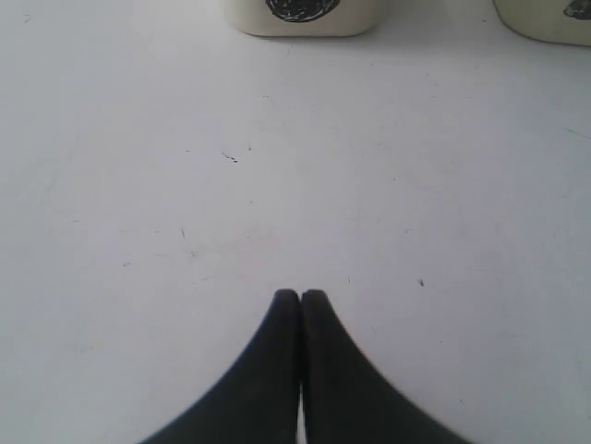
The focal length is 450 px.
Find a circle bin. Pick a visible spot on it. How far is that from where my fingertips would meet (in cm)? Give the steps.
Where the fingertips would meet: pixel (300, 322), depth ~ 12.0 cm
Circle bin: pixel (259, 18), depth ~ 40.9 cm
Forward = object depth - fingertip depth = 40.9 - 12.0 = 28.9 cm
Right of the fingertips ~ -3.2 cm
Down from the fingertips ~ -19.6 cm
Straight-line distance = sqrt(forward**2 + right**2 + down**2) = sqrt(28.9**2 + (-3.2)**2 + (-19.6)**2) = 35.1 cm
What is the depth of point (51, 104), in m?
0.34
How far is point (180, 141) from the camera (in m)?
0.32
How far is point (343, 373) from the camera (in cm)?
7.8
